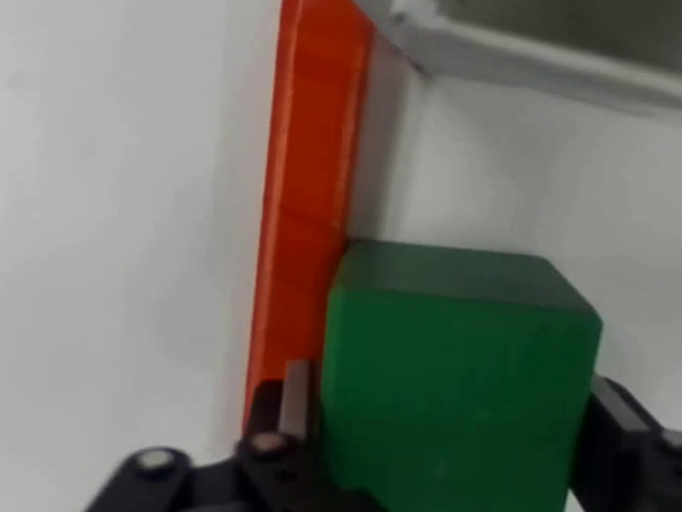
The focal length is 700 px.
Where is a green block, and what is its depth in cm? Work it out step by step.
Position in the image: (460, 326)
Edge pixels: (321, 372), (584, 408)
Apparent span = sqrt((584 - 321)**2 + (408 - 372)**2) = 265 px
Actual span ~ 5.2 cm
Distance from the camera = focal length * actual span / apparent span = 700 * 5.2 / 265 = 13.7 cm
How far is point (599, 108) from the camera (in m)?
0.161
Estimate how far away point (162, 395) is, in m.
0.202
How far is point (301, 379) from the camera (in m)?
0.153
